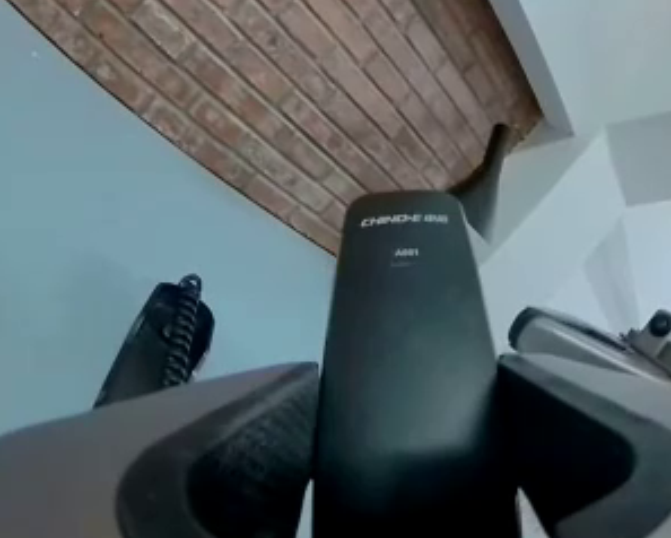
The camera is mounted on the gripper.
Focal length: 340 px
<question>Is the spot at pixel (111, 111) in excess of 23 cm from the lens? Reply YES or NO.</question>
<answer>YES.</answer>
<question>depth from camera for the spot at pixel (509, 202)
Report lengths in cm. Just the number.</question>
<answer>78.2</answer>
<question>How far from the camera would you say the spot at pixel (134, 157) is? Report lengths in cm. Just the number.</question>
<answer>47.1</answer>
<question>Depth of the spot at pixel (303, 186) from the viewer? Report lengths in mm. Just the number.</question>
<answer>727</answer>
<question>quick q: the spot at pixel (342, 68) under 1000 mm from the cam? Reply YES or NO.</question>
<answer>YES.</answer>
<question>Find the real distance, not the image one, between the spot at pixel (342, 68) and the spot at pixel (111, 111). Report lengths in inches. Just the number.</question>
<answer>16.6</answer>
